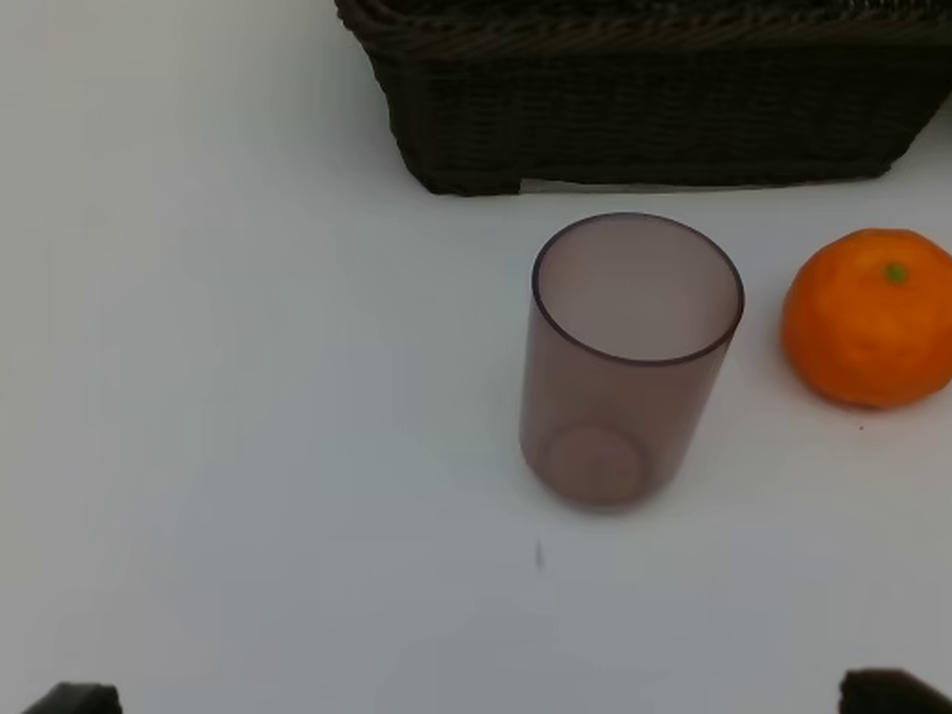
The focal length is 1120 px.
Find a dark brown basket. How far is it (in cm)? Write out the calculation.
Location: (659, 102)
Edges: (384, 94), (949, 94)
Span in the image = 949 - 384 = 565 px
Actual span ≈ 24.0 cm
Distance from the camera = focal length · actual span / span in the image = 1120 · 24.0 / 565 = 47.6 cm
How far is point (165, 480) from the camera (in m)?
0.440
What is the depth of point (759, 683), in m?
0.391
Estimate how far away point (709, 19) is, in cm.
44.1
